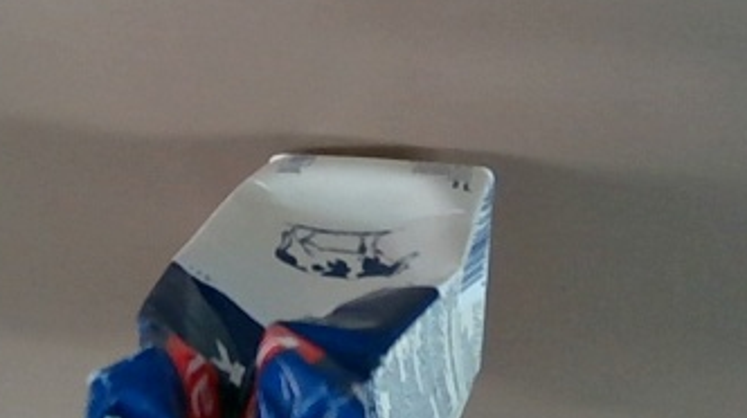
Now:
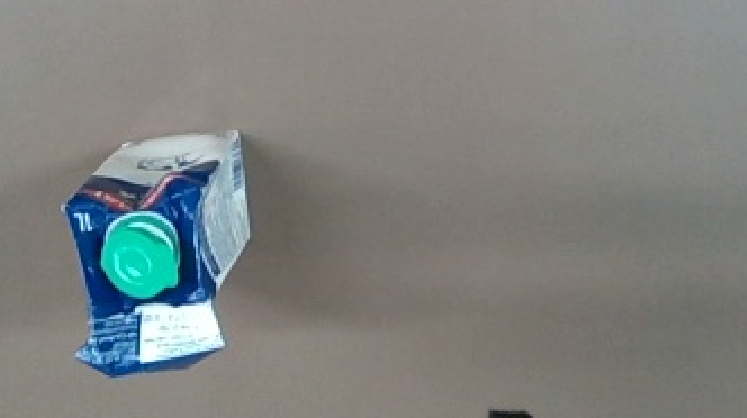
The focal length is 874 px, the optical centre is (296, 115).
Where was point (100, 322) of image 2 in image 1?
out of view
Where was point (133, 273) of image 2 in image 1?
out of view
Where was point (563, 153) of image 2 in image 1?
out of view
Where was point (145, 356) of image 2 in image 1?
out of view
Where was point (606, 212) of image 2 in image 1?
out of view
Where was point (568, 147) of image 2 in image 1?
out of view
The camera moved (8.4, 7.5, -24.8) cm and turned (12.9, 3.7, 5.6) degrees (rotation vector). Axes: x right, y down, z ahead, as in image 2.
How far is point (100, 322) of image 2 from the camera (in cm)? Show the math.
Same point in image 1: out of view, so can't triangulate
Depth ~ 37.6 cm
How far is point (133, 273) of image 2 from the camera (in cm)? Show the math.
Same point in image 1: out of view, so can't triangulate
Depth ~ 36.8 cm
